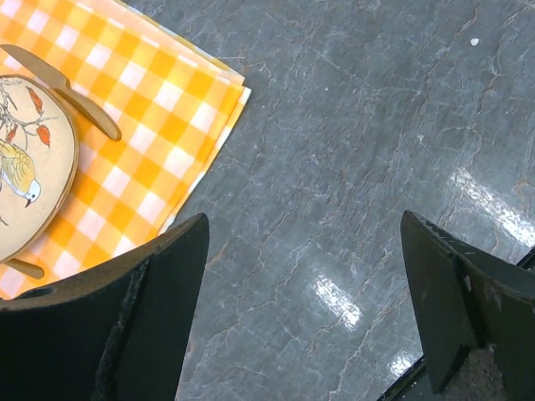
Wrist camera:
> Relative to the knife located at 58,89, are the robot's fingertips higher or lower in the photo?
In the photo, the robot's fingertips appear lower than the knife located at 58,89.
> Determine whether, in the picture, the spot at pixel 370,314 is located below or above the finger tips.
In the picture, the spot at pixel 370,314 is below the finger tips.
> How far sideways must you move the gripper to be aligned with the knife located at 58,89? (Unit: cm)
27.4 cm left, approximately.
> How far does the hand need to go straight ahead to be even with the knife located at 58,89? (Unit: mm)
It's 252 mm.
